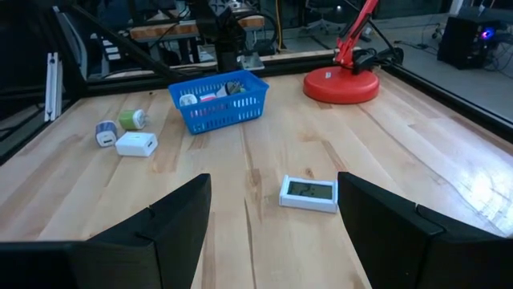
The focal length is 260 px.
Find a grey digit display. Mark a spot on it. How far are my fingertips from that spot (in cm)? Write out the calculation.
Where the fingertips would meet: at (279, 186), depth ≈ 10.9 cm
Grey digit display: at (300, 189), depth ≈ 28.6 cm
Ahead = object depth - fingertip depth = 28.6 - 10.9 = 17.7 cm
Right of the fingertips ≈ 3.9 cm
Down from the fingertips ≈ 3.2 cm
Total distance = sqrt(ahead^2 + right^2 + down^2) = sqrt(17.7^2 + 3.9^2 + 3.2^2) = 18.4 cm
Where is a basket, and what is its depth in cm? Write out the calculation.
Location: (207, 116)
Edges: (180, 110), (265, 91)
Span in the image = sqrt((265 - 180)^2 + (110 - 91)^2) = 87 px
Real span ≈ 13.7 cm
Depth = focal length * real span / span in the image = 260 * 13.7 / 87 = 40.9 cm
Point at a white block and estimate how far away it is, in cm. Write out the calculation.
Location: (136, 144)
Edges: (136, 132), (136, 156)
Span in the image = 156 - 132 = 24 px
Real span ≈ 3.6 cm
Depth = focal length * real span / span in the image = 260 * 3.6 / 24 = 39.0 cm
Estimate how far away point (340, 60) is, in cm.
50.9
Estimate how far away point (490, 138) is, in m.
0.356
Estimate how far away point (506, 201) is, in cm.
26.7
